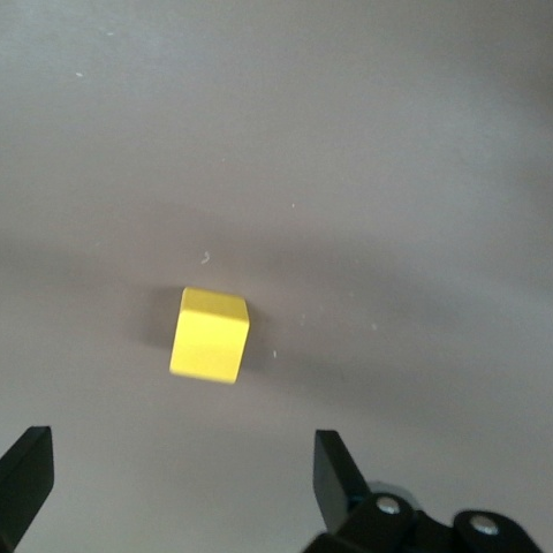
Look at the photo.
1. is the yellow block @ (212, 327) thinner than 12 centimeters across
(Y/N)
Y.
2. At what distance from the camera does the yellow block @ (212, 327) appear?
31.0 centimeters.
